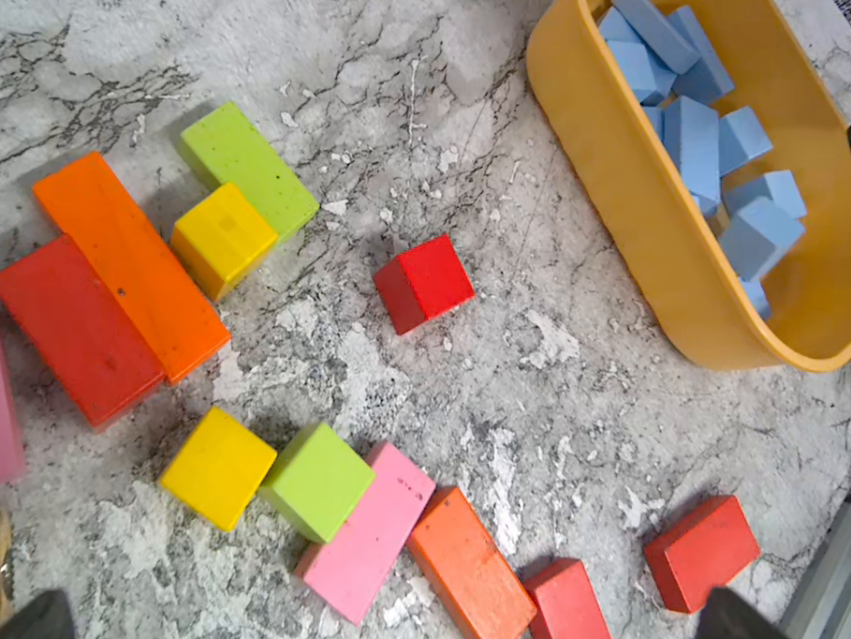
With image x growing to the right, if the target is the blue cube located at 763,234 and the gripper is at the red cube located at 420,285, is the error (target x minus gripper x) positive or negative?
positive
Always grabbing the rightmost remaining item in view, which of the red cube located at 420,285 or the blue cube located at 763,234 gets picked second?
the red cube
